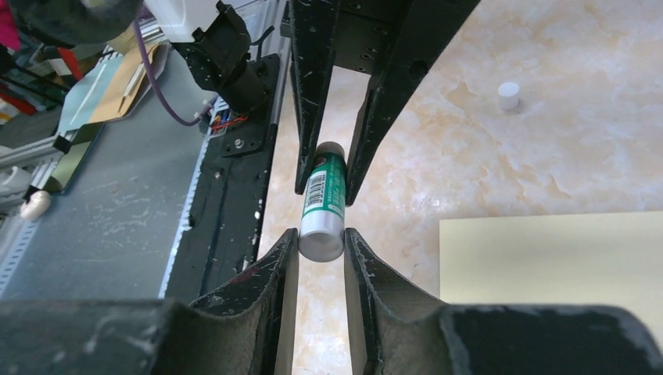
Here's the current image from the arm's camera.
**Question:** Which sits closer to the camera, the small white cap at column 510, row 89 or the glue stick, in this frame?
**Answer:** glue stick

**Question:** Can you estimate how wide the glue stick actually is (centimeters)?
**Answer:** 1.8

**Question:** Can you estimate how far the glue stick at column 323, row 216 is from the small white cap at column 510, row 89 (centimeters)?
**Answer:** 29.4

